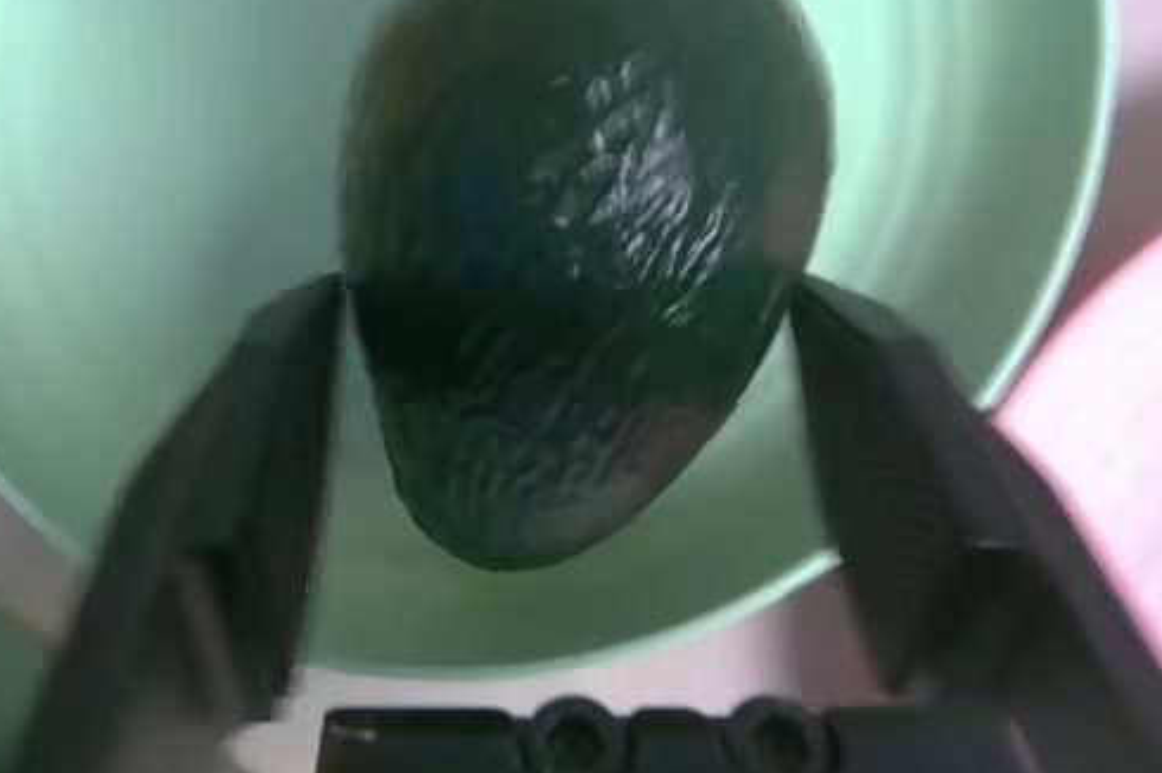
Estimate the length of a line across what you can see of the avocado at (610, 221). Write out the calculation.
Real size ≈ 6.3 cm
Edges: (348, 274), (829, 178)
Size in the image = √((829 − 348)² + (274 − 178)²) = 490 px
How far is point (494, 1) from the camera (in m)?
0.109
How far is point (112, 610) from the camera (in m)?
0.079
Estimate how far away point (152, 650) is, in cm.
7.8
